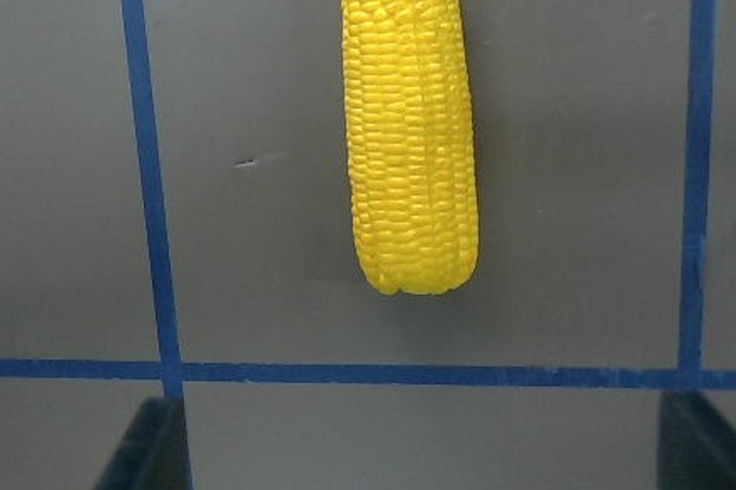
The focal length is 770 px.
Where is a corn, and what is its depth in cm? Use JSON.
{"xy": [408, 99], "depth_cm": 28.7}
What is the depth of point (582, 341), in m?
0.34
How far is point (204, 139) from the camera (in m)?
0.35
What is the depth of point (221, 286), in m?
0.36
